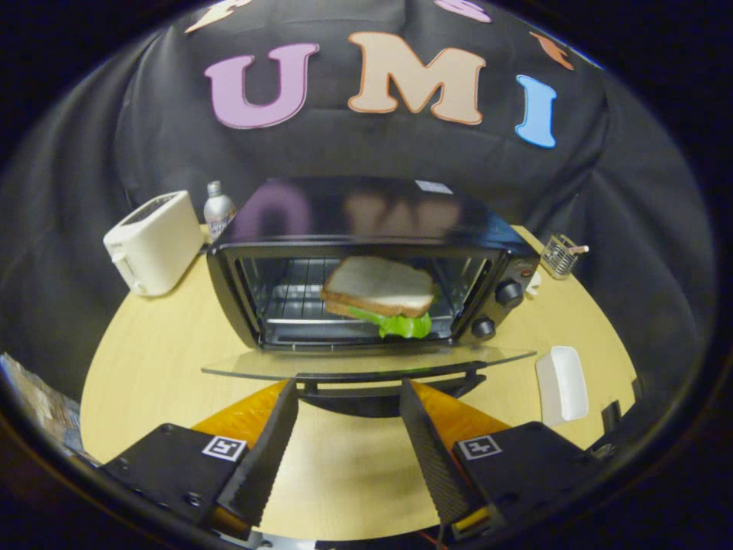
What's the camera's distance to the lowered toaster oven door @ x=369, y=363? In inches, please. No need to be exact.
13in
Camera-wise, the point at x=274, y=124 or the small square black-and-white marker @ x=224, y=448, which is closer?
The small square black-and-white marker @ x=224, y=448
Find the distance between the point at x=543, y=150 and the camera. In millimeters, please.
550mm
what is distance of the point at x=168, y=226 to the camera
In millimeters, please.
375mm
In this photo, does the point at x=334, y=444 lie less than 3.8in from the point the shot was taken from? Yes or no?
No
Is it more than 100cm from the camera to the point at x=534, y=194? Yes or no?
No
